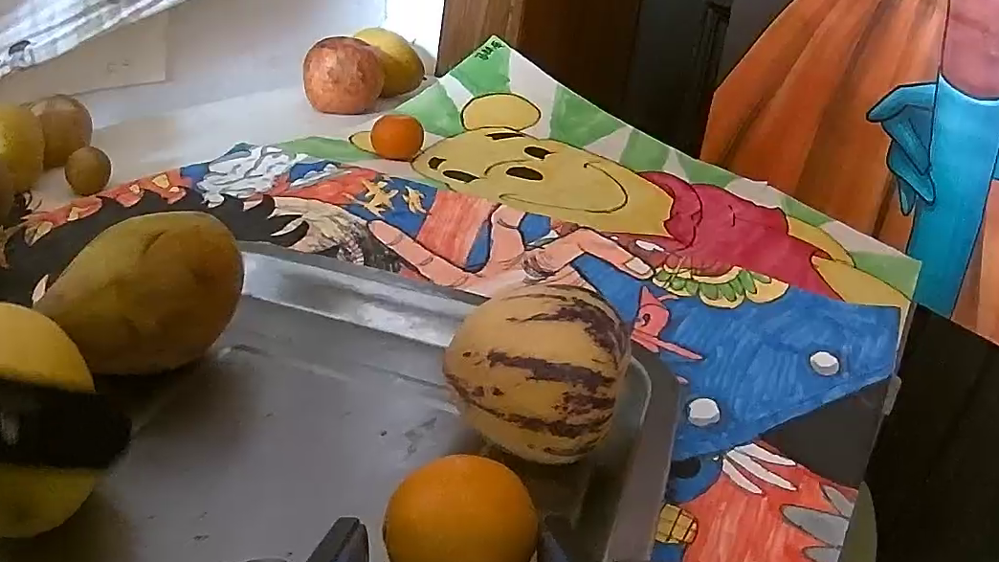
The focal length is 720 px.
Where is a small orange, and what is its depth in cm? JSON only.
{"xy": [458, 527], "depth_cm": 13.3}
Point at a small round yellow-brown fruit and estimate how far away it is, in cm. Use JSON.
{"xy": [2, 129], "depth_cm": 30.3}
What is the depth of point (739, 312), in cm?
25.5
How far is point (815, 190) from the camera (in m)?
0.63
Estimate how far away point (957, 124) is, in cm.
50.7
